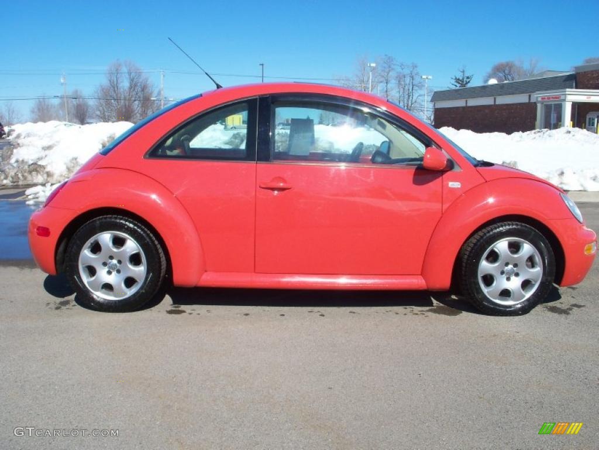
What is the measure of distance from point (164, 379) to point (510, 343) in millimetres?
2295

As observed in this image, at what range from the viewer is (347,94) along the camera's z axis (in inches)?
159

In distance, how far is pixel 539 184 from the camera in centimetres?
407

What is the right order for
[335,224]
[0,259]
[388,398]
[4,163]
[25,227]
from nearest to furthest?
[388,398] → [335,224] → [0,259] → [25,227] → [4,163]

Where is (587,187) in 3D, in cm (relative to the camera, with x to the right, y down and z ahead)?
(601, -79, 1108)

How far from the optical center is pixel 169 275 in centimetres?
434

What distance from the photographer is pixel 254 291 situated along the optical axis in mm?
4703

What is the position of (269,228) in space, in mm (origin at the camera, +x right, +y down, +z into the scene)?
(-217, 28, 3896)

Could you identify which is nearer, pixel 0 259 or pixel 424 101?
pixel 0 259

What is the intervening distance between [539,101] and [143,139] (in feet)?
132

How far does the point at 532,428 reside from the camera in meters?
2.65

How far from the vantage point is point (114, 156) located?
4.04 meters

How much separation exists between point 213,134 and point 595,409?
3.04 m

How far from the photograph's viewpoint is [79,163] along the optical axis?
38.8 feet

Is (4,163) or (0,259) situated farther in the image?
(4,163)

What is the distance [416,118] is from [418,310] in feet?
4.97

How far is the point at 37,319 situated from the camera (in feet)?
13.3

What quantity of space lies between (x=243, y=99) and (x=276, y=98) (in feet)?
0.83

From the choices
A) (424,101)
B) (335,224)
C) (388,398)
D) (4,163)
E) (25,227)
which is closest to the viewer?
(388,398)

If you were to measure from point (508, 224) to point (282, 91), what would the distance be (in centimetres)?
197

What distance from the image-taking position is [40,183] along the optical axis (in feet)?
38.4

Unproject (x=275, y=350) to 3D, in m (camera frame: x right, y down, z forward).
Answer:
(-0.16, 0.83, 3.50)

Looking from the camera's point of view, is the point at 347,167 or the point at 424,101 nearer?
the point at 347,167
